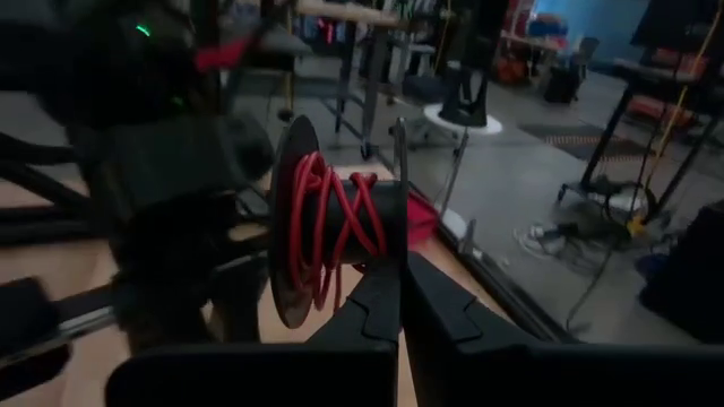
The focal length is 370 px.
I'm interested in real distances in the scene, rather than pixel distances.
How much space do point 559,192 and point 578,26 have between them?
10.795 feet

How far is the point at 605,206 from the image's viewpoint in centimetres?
226.4

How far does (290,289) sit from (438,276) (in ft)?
0.161

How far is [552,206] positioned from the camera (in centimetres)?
259.8

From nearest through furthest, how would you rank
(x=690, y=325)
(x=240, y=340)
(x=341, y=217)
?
(x=341, y=217), (x=240, y=340), (x=690, y=325)

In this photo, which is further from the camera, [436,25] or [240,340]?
[436,25]

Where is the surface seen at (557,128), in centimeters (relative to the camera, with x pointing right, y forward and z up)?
(226.5, 430.6, 90.9)

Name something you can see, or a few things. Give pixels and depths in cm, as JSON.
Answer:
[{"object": "dark spool", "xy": [390, 208], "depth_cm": 11.6}]

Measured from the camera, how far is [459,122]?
5.719ft

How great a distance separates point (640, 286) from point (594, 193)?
0.745 meters

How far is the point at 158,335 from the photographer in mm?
164

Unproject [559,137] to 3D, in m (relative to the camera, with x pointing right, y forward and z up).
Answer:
(2.137, 4.017, 0.748)

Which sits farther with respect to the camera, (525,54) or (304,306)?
(525,54)

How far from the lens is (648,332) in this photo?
1.664 m

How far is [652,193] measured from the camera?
208.7 cm

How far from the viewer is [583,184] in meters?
2.650

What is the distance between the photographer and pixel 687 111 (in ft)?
6.685

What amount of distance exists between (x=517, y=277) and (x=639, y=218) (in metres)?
0.917
